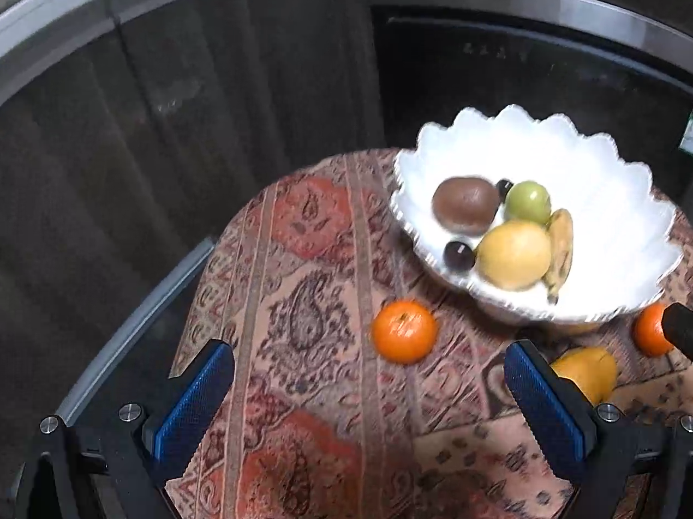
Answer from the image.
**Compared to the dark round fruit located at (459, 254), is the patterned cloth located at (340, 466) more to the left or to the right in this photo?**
left

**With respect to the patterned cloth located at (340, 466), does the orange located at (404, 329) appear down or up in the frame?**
up

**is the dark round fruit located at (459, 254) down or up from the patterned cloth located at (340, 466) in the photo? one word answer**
up

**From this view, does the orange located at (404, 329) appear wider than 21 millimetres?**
yes

